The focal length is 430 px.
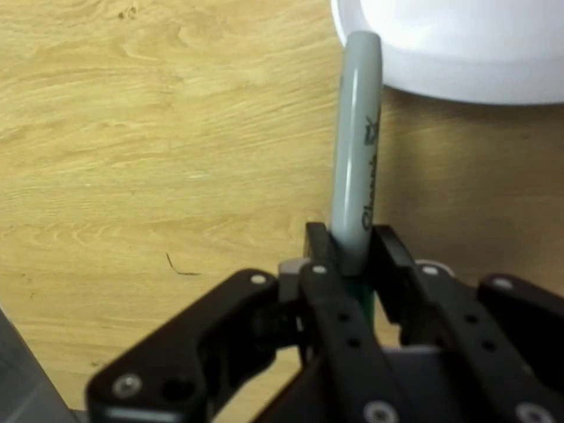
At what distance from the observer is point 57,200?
0.42 meters

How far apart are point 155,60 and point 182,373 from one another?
289 millimetres

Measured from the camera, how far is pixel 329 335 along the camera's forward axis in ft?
0.30

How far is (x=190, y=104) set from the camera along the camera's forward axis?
0.34 metres

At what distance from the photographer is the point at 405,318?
0.13 m

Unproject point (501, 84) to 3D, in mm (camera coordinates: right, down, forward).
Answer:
(121, -70, 244)

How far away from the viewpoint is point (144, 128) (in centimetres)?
35.6

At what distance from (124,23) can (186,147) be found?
0.334 feet

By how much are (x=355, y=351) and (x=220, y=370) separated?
36 millimetres

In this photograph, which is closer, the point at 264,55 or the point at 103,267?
the point at 264,55

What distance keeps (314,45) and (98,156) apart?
0.22 meters

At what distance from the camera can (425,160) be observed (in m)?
0.32

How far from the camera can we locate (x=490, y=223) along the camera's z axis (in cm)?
33.0

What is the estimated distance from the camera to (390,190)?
1.098ft

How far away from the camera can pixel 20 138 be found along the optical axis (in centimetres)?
39.4

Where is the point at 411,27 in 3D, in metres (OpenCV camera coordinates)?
(0.080, -0.114, 0.270)

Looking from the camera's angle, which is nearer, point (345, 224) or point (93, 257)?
point (345, 224)

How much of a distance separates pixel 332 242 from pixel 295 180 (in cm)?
19.4

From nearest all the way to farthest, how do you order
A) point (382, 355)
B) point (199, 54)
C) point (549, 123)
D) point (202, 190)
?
point (382, 355), point (549, 123), point (199, 54), point (202, 190)

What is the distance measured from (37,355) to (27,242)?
0.20 metres

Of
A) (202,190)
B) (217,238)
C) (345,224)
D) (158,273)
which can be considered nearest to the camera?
(345,224)

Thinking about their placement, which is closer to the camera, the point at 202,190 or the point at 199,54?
the point at 199,54

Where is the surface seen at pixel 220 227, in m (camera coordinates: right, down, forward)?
(-0.057, 0.014, 0.392)
